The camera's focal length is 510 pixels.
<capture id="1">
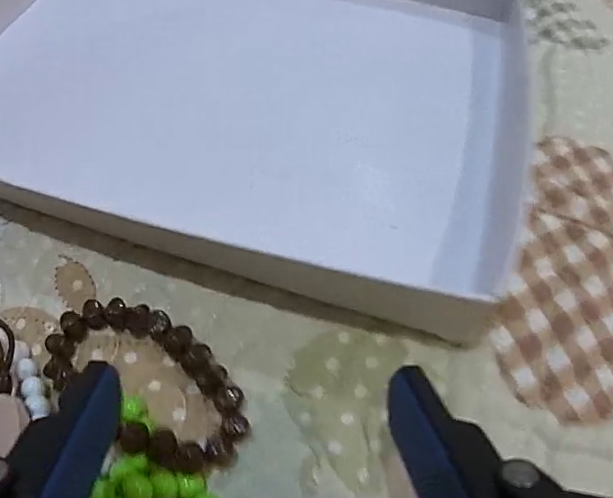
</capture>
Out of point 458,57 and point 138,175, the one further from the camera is point 458,57.
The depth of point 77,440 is 84 millimeters.
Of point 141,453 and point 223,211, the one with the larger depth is point 223,211.
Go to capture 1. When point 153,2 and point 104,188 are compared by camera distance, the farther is point 153,2.
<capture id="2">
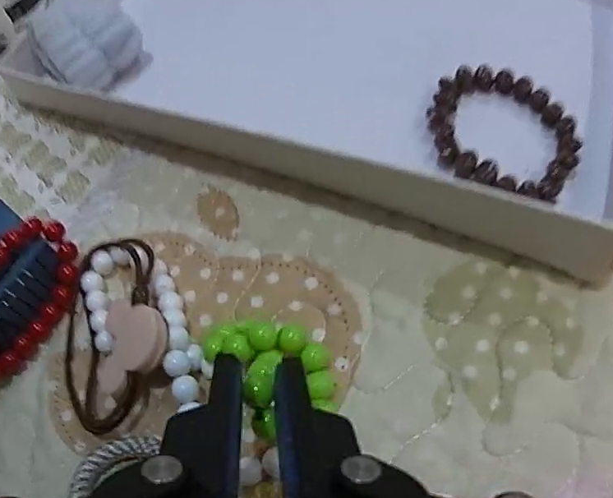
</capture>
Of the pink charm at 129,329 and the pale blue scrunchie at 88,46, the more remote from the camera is the pale blue scrunchie.
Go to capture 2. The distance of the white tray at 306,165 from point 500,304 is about 85 millimeters.
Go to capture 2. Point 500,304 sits 164 millimeters from the camera.
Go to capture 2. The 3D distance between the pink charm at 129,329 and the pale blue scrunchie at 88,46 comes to 166 millimeters.
